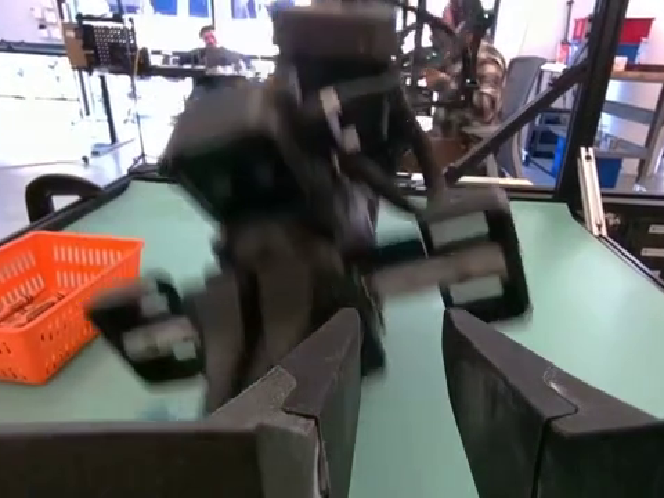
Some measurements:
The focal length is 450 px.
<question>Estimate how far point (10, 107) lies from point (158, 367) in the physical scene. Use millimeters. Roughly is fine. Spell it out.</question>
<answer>four thousand three hundred forty-five millimetres</answer>
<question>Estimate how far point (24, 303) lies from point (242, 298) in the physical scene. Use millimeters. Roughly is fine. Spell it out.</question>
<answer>three hundred sixty-one millimetres</answer>
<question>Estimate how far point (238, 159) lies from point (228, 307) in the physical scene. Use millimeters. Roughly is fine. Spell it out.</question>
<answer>fifty-four millimetres</answer>
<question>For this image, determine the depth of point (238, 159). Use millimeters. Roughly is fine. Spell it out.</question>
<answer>one hundred sixty-seven millimetres</answer>
